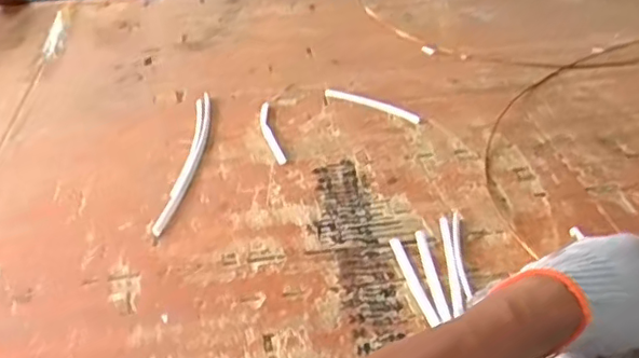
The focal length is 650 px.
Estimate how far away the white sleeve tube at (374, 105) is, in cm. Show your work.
Endpoints: (324, 91), (421, 120)
Real size: about 15.6 cm
Size in pixels = sqrt((421 - 324)^2 + (120 - 91)^2) = 101 px
Depth = focal length * real size / size in pixels = 650 * 15.6 / 101 = 100.4 cm
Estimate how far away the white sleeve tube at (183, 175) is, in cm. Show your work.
Endpoints: (209, 95), (159, 236)
Real size: about 20.7 cm
Size in pixels = sqrt((209 - 159)^2 + (236 - 95)^2) = 150 px
Depth = focal length * real size / size in pixels = 650 * 20.7 / 150 = 89.7 cm
